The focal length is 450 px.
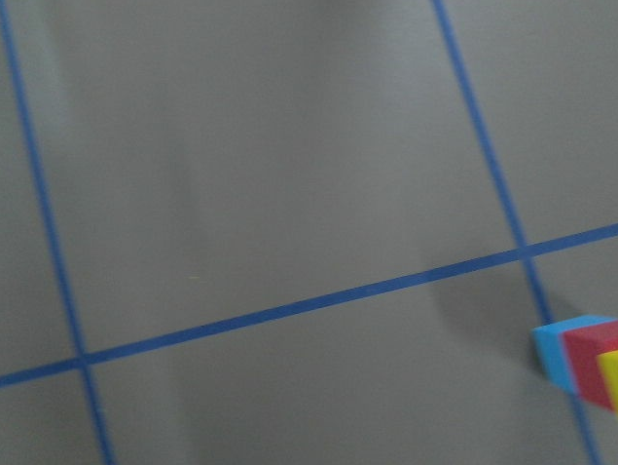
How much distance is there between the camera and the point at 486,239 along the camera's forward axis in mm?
413

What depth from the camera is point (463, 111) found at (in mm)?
422

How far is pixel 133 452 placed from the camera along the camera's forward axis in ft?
1.393

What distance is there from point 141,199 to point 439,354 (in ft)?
1.040

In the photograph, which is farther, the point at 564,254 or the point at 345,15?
the point at 345,15

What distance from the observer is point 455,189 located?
0.418 m

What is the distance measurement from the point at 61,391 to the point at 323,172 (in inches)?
12.93

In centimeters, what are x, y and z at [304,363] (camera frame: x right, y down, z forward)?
(-0.4, 12.1, 41.7)

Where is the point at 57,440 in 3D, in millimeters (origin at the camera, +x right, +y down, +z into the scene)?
(-241, 199, 431)

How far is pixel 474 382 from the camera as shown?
406 mm

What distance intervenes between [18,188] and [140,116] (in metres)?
0.143

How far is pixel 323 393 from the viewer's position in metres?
0.415

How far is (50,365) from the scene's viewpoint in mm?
435

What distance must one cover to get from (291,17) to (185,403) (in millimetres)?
383

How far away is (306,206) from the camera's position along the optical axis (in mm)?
427

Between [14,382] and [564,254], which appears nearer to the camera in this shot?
[564,254]

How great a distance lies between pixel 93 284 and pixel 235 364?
15.8cm

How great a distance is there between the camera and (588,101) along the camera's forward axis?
1.361 ft

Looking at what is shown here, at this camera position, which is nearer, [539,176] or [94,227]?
[539,176]

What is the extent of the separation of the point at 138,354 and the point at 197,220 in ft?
0.454

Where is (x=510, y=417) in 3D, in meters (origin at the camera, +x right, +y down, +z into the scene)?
(0.180, 0.165, 0.402)
